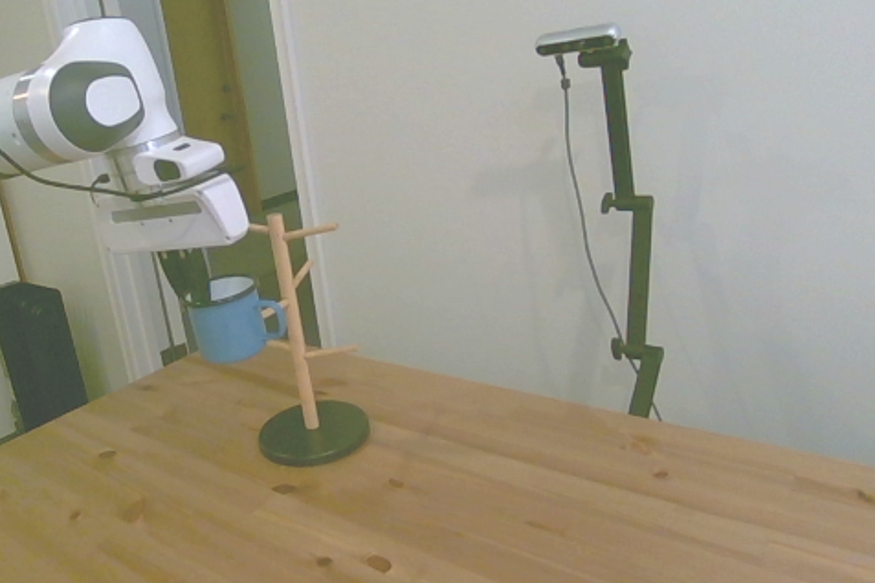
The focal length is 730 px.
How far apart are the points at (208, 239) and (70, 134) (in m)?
0.18
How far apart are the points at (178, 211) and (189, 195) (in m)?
0.03
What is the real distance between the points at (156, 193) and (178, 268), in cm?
9.8
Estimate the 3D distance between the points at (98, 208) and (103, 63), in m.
0.21
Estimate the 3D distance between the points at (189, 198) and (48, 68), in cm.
18.8
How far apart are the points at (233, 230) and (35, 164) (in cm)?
20.3
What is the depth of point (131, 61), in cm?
73.7
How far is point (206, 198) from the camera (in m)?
0.75
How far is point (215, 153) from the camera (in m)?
0.77
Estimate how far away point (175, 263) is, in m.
0.83
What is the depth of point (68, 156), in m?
0.69
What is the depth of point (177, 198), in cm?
78.2
